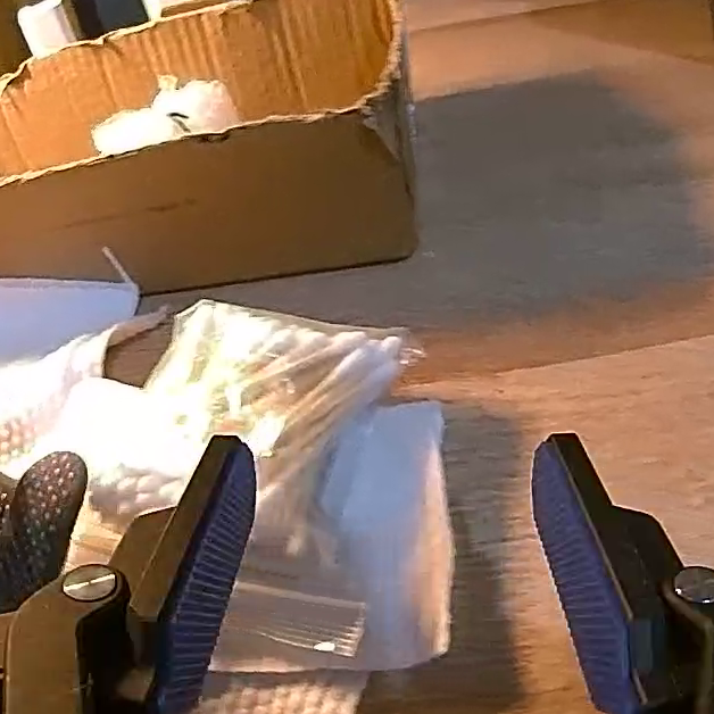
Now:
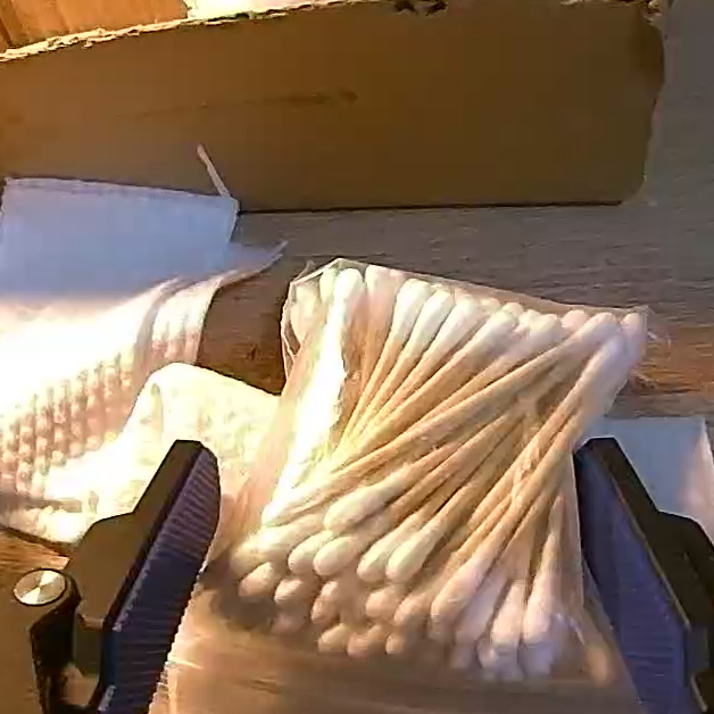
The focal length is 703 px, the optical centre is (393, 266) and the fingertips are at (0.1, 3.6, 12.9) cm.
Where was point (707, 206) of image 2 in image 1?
[469, 251]
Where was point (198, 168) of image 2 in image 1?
[105, 262]
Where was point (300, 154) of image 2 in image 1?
[170, 245]
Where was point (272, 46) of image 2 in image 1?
[134, 173]
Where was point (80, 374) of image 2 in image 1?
[29, 410]
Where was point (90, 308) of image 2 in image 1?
[33, 360]
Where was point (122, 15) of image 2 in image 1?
[64, 157]
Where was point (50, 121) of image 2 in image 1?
[3, 234]
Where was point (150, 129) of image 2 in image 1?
[68, 235]
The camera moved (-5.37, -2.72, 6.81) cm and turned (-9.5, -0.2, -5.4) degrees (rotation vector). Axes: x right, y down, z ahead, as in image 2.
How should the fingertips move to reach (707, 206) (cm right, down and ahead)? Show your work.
Match in image 1: (469, 251)
Lens distortion: too large to triangulate
Depth ~ 17.6 cm
Right of the camera ~ 8.5 cm
Down from the camera ~ -1.6 cm
From the fingertips = (right, down, depth) - fingertips = (8.5, -1.6, 17.6) - (0.1, 3.6, 12.9) = (8.4, -5.2, 4.7) cm
Is that point where the fingertips would close? no
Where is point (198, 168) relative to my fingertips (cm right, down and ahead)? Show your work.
Match in image 1: (105, 262)
Lens distortion: too large to triangulate
Depth ~ 17.8 cm
Right of the camera ~ -5.1 cm
Down from the camera ~ -2.6 cm
From the fingertips = (right, down, depth) - fingertips = (-5.1, -2.6, 17.8) - (0.1, 3.6, 12.9) = (-5.2, -6.2, 4.9) cm
Is that point where the fingertips would close? no
